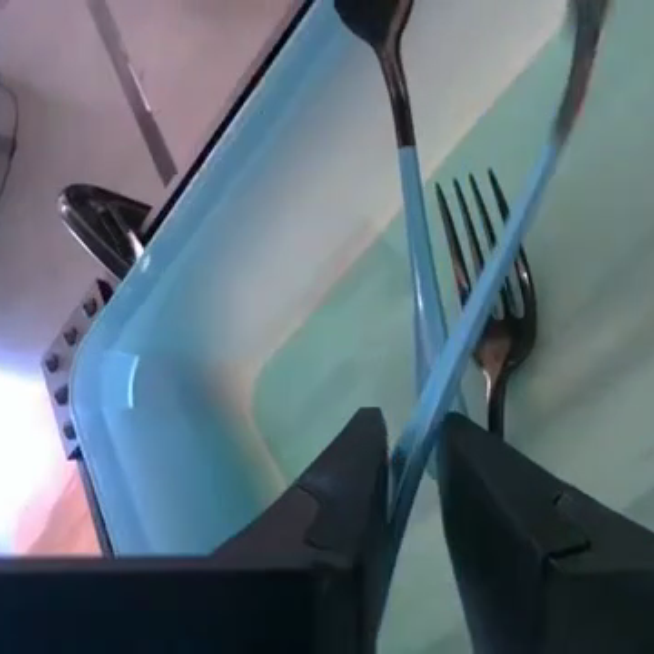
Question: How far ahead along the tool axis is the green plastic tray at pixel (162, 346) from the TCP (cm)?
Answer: Along where the gripper points, the separation between its tips and the green plastic tray at pixel (162, 346) is 9cm.

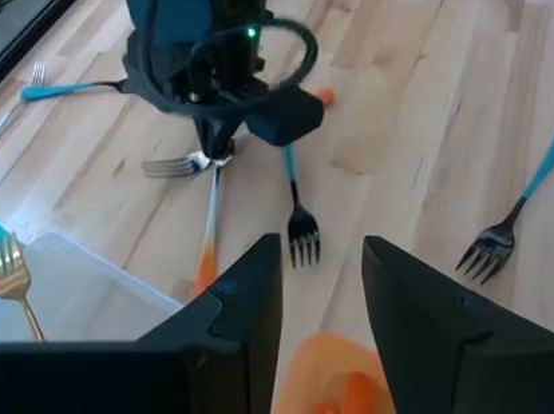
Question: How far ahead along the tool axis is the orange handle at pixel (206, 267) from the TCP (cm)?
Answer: Along where the gripper points, the separation between its tips and the orange handle at pixel (206, 267) is 23cm.

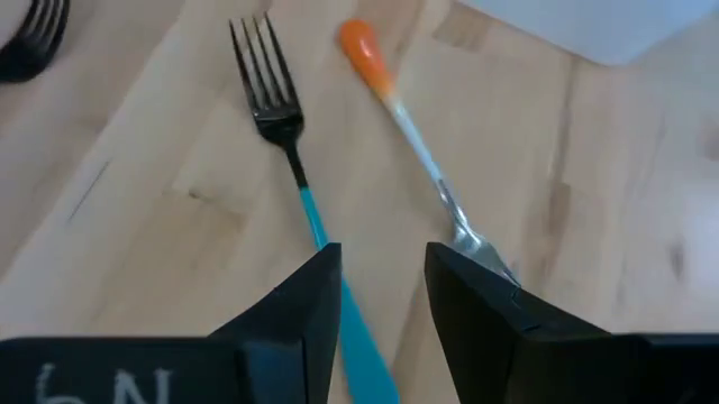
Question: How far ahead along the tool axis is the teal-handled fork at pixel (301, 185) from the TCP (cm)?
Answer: Along where the gripper points, the separation between its tips and the teal-handled fork at pixel (301, 185) is 8cm.

